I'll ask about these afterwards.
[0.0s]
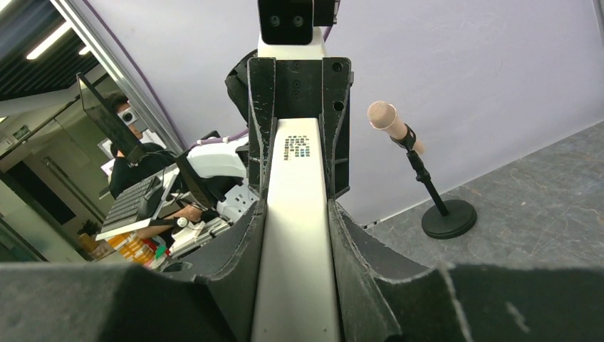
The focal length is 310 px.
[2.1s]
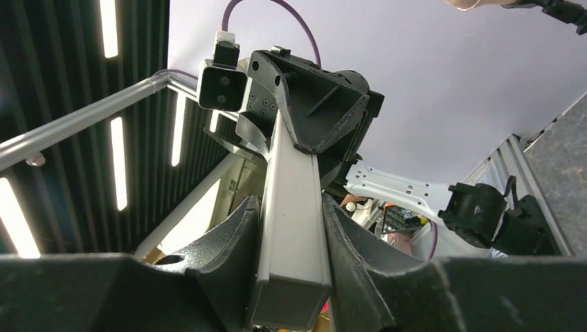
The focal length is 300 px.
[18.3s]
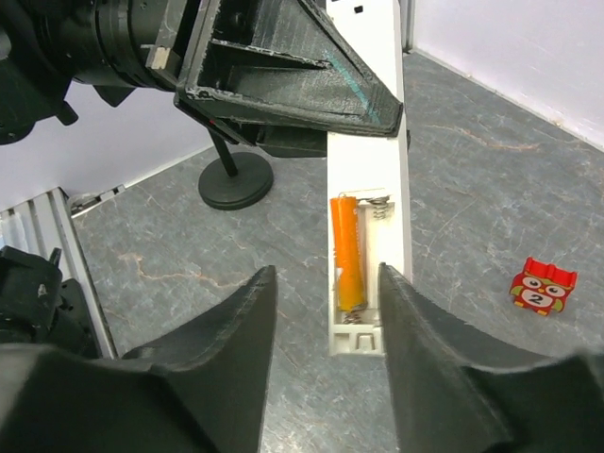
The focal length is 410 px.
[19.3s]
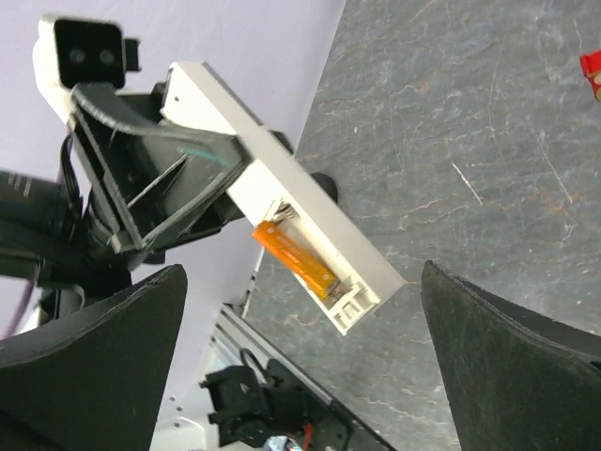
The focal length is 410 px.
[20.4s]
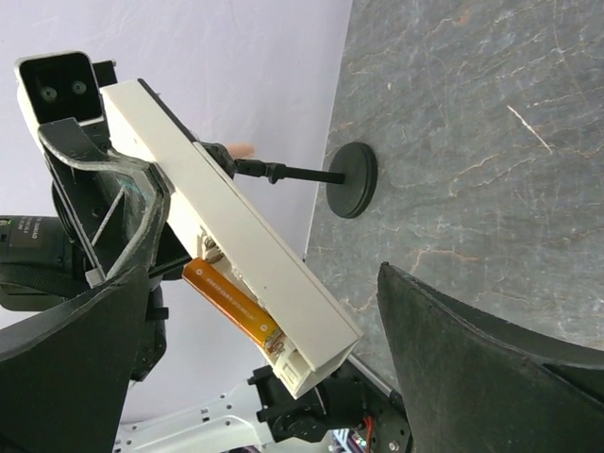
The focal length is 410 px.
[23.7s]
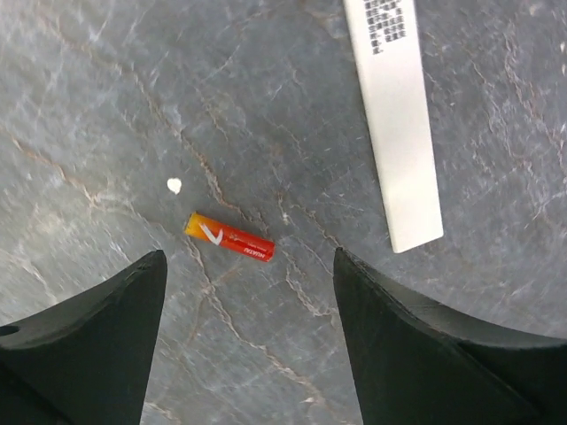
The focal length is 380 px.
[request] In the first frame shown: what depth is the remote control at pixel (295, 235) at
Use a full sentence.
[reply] The distance between the lens and the remote control at pixel (295, 235) is 130 millimeters.
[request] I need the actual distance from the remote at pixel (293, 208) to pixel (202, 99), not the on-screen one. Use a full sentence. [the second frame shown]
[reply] Measured point to point, the remote at pixel (293, 208) and pixel (202, 99) are 194 millimeters apart.
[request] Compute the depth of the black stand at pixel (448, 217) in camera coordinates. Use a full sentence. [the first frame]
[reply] Judging by eye, the black stand at pixel (448, 217) is 664 millimeters from the camera.
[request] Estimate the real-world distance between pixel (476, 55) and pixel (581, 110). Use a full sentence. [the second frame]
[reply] A string stretched from pixel (476, 55) to pixel (581, 110) would measure 207 millimeters.
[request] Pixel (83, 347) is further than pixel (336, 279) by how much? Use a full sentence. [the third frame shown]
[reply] The depth offset of pixel (83, 347) relative to pixel (336, 279) is 322 millimeters.
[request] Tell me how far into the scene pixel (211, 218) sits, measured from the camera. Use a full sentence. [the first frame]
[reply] Pixel (211, 218) lies at roughly 1484 millimeters from the camera.
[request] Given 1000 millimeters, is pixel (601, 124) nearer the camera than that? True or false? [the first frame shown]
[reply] true
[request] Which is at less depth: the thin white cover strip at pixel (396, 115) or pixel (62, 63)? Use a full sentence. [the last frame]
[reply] Between the thin white cover strip at pixel (396, 115) and pixel (62, 63), the one closer to the camera is pixel (62, 63).
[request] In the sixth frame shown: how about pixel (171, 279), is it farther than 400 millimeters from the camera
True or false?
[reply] false
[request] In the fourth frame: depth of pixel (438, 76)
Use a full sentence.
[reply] The scene depth at pixel (438, 76) is 539 millimeters.
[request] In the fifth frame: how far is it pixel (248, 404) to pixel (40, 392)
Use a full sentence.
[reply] Between pixel (248, 404) and pixel (40, 392), the distance is 432 millimeters.
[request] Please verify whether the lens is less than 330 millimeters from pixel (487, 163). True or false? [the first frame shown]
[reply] false
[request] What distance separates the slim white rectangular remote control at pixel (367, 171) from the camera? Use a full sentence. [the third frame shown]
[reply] The slim white rectangular remote control at pixel (367, 171) lies at roughly 156 millimeters from the camera.
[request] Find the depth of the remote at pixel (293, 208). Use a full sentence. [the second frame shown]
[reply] The distance between the lens and the remote at pixel (293, 208) is 125 millimeters.
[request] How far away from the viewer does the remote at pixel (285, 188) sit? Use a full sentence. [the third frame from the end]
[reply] From where the picture was taken, the remote at pixel (285, 188) is about 174 millimeters away.
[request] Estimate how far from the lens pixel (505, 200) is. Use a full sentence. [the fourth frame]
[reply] The z-distance from the camera to pixel (505, 200) is 424 millimeters.
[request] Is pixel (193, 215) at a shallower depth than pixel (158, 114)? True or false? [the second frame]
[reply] false
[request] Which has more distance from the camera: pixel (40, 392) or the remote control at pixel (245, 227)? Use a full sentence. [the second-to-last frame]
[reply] Between the remote control at pixel (245, 227) and pixel (40, 392), the object deeper in the scene is the remote control at pixel (245, 227).
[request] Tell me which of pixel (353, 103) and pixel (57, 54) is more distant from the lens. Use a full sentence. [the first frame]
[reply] Between pixel (353, 103) and pixel (57, 54), the more distant from the lens is pixel (57, 54).
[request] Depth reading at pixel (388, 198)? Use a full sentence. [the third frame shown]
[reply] Pixel (388, 198) has a depth from the camera of 152 millimeters.
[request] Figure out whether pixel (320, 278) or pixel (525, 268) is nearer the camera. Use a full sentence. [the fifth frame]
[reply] Of pixel (320, 278) and pixel (525, 268), the one nearer the lens is pixel (525, 268).
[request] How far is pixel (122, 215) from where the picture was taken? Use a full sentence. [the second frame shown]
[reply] From the lens, pixel (122, 215) is about 3414 millimeters away.
